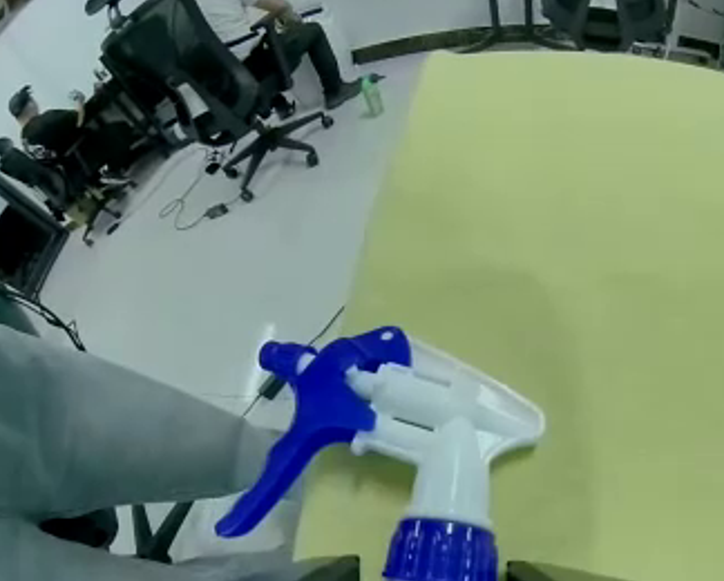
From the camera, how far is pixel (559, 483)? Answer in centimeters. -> ~8.8 cm
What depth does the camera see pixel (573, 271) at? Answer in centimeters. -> ~13.4 cm
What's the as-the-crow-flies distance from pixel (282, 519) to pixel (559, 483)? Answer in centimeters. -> ~97.5 cm
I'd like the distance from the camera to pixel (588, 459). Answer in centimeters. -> ~8.9 cm
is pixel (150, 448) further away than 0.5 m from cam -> no
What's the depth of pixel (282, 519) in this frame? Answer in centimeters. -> ~81.9 cm
